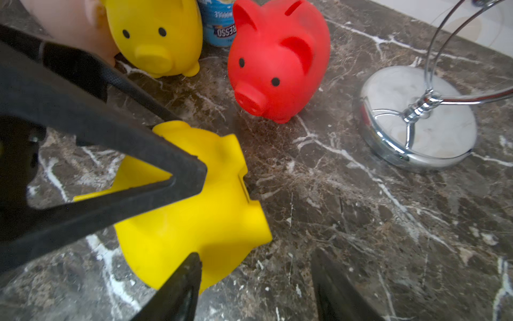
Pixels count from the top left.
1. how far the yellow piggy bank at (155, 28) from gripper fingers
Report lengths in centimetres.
About 22.0 cm.
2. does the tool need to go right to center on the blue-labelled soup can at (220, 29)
No.
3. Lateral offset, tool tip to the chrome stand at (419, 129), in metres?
Right 0.196 m.
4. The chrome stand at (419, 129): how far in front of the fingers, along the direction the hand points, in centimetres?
About 14.7 cm.
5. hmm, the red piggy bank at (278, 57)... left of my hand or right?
Right.
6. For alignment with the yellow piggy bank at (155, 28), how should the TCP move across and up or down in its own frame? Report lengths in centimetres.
Left 10.3 cm; up 11.8 cm.
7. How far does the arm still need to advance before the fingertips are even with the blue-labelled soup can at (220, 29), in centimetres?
About 24.6 cm.
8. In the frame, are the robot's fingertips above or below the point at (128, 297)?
Above.
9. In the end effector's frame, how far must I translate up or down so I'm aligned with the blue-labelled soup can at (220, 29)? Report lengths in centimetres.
Up 12.9 cm.
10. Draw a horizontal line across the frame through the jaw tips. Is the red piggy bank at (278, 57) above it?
Yes.
